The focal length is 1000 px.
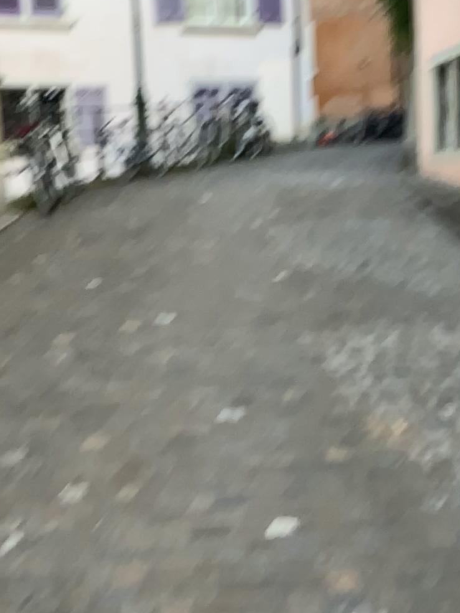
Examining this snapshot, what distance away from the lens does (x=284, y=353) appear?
4686 millimetres

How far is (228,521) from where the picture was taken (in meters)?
3.00

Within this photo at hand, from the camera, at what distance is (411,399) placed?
405cm

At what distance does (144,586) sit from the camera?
8.63 ft

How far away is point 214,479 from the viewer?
330 centimetres

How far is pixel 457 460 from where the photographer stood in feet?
11.3

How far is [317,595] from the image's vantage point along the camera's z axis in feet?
8.45

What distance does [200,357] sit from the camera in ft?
15.1
